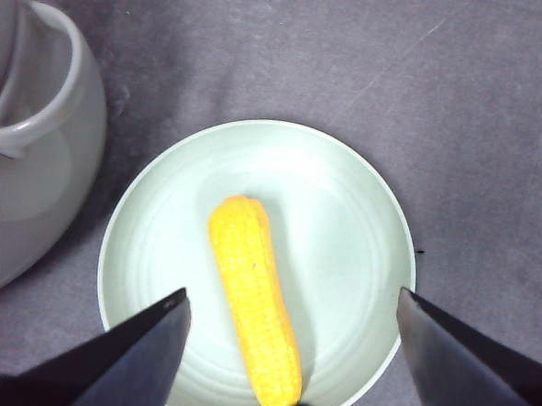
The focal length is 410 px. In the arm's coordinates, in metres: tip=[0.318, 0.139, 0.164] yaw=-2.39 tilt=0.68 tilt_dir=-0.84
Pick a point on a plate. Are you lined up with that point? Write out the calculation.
Plate: pixel (351, 230)
Going straight down, the gripper lands at: (288, 323)
Gap right in the image ≈ 0.043 m
Gap up in the image ≈ 0.065 m
Image right, in the arm's axes = (cos(yaw), sin(yaw)) = (cos(-2.39), sin(-2.39)) = (-0.731, -0.683)
Image up, in the arm's axes = (-sin(yaw), cos(yaw)) = (0.683, -0.731)
Move = gap right × image right + gap up × image up = 0.043 × (-0.731, -0.683) + 0.065 × (0.683, -0.731) = (0.013, -0.077) m
Goal = tip + move = (0.318, 0.139) + (0.013, -0.077) = (0.331, 0.062) m
Length of the move = √(0.013² + (-0.077)²) = 0.078 m
Lined up (within 0.02 m)? 0.078 ≥ 0.02, so no
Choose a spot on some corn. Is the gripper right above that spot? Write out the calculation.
Corn: pixel (255, 303)
Going straight down, the gripper lands at: (288, 323)
Gap right in the image ≈ -0.020 m
Gap up in the image ≈ 0.011 m
Image right, in the arm's axes = (cos(yaw), sin(yaw)) = (cos(-2.39), sin(-2.39)) = (-0.731, -0.683)
Image up, in the arm's axes = (-sin(yaw), cos(yaw)) = (0.683, -0.731)
Move = gap right × image right + gap up × image up = -0.020 × (-0.731, -0.683) + 0.011 × (0.683, -0.731) = (0.022, 0.006) m
Goal = tip + move = (0.318, 0.139) + (0.022, 0.006) = (0.340, 0.145) m
Length of the move = √(0.022² + 0.006²) = 0.023 m
Lined up (within 0.02 m)? 0.023 ≥ 0.02, so no
